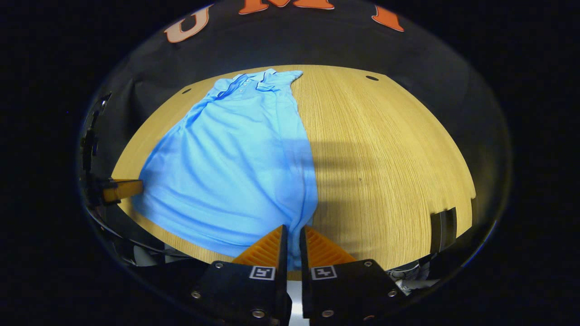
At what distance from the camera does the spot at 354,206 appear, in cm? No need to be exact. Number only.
14
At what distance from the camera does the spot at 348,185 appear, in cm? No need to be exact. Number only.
16
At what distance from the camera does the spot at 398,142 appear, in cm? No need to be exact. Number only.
19
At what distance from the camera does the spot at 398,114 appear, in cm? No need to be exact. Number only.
24
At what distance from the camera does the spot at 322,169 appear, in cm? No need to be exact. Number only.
17
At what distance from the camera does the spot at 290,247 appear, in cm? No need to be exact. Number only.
12
